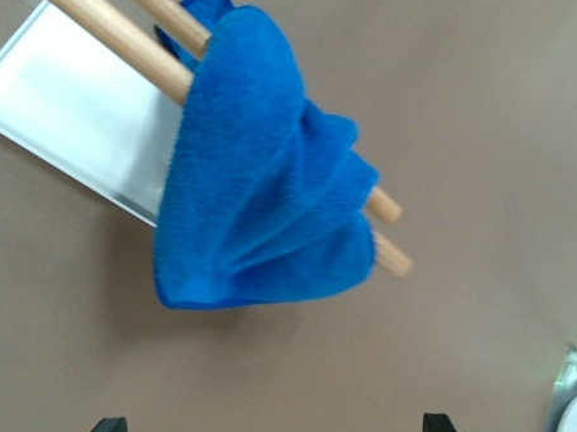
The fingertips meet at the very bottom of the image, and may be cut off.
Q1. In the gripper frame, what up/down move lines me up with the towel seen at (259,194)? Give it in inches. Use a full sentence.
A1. For the arm to point straight at the towel seen at (259,194), its up/down shift in the gripper's own frame is 3.0 inches up.

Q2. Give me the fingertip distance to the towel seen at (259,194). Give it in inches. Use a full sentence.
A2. From the end effector fingertips to the towel seen at (259,194) it is 4.5 inches.

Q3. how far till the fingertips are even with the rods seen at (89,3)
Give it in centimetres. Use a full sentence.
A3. For the fingertips to be even with the rods seen at (89,3), the arm must advance 4.5 centimetres.

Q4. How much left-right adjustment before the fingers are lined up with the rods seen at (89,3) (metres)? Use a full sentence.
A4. Seen from the wrist camera, the rods seen at (89,3) is offset from the fingertips by 0.077 metres left.

